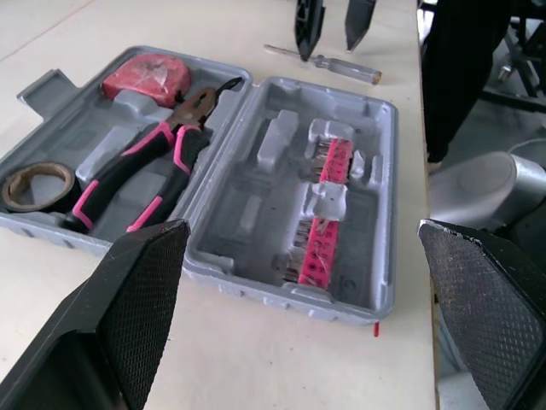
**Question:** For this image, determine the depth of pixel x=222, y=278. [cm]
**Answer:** around 17.6 centimeters

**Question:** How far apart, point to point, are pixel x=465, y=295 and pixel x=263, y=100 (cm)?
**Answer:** around 23.4 centimeters

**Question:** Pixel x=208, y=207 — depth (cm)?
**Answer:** around 20.4 centimeters

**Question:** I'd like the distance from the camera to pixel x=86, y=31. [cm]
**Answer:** around 35.5 centimeters

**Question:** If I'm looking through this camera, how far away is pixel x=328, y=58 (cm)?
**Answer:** around 36.5 centimeters

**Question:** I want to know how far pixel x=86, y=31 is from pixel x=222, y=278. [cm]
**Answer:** around 33.3 centimeters

